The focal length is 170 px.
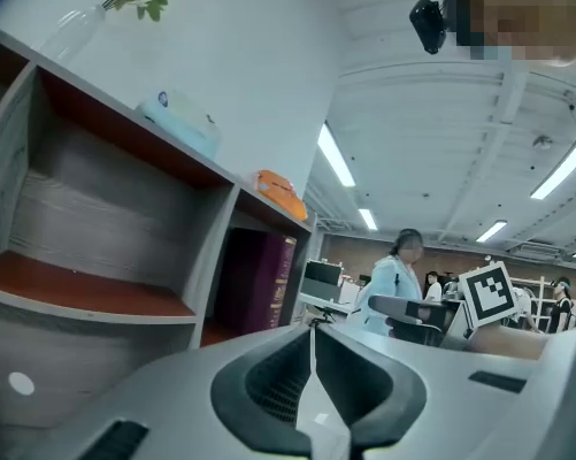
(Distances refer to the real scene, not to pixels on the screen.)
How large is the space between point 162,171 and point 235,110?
23.6 cm

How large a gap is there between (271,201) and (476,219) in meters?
4.376

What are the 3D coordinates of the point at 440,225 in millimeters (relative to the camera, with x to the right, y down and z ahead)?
(3743, -127, 3299)

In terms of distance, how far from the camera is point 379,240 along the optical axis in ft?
15.705

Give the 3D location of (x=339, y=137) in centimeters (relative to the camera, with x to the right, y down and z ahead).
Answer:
(66.6, -126.4, 211.8)

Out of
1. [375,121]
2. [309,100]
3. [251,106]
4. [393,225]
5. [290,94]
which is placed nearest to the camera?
[251,106]

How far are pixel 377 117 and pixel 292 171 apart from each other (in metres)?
1.764

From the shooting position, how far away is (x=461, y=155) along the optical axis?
145.8 centimetres

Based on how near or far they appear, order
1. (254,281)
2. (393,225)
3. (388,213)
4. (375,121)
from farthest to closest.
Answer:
1. (393,225)
2. (388,213)
3. (375,121)
4. (254,281)

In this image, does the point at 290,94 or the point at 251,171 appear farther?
the point at 290,94

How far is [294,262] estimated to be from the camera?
0.467 meters

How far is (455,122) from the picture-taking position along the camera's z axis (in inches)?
45.05

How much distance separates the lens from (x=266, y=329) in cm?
31.1

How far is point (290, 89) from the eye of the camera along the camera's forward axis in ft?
1.720

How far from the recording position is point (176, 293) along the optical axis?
0.290m

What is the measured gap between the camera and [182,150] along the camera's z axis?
0.656 ft

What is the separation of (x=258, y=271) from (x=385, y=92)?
1.984 meters

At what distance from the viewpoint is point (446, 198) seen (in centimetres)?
233.8

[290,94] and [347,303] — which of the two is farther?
[347,303]

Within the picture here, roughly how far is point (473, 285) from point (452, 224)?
4.384 m

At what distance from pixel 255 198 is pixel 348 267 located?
5.225m

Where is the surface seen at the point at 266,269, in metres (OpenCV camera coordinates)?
(-0.044, 0.078, 0.337)

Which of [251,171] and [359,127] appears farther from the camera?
[359,127]
